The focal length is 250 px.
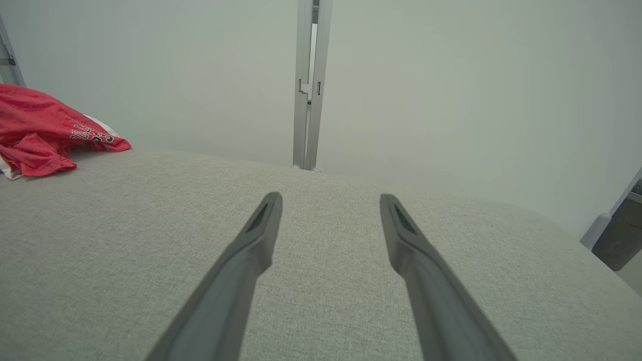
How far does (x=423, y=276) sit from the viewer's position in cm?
6.9

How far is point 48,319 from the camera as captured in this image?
191 mm

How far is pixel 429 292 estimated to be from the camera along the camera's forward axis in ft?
0.21

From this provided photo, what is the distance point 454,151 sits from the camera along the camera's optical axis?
28.19 inches

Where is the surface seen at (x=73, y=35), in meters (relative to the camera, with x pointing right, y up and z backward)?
(-0.764, 0.443, -0.717)

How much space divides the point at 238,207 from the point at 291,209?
0.07 m

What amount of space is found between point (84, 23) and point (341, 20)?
77.1 centimetres

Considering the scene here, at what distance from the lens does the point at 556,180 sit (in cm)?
70.9

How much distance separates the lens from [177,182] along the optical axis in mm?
384

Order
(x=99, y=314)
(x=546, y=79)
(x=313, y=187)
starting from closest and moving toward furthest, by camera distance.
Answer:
(x=99, y=314) → (x=313, y=187) → (x=546, y=79)

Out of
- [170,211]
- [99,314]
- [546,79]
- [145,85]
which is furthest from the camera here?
[145,85]

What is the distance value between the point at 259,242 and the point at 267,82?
2.307ft

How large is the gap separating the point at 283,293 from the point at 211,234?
0.12 meters

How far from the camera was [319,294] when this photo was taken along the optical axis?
23.6 cm

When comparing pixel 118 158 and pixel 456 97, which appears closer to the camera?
pixel 118 158

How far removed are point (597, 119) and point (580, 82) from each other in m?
0.12

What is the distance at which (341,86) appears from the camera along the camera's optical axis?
2.244 feet

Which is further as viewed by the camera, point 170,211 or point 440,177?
point 440,177

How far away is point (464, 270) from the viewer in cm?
28.3

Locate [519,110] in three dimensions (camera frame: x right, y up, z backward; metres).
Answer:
(0.529, 0.183, -0.645)

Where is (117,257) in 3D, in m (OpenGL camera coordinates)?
(-0.210, -0.082, -0.248)

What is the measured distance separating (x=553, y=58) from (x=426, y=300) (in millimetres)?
822
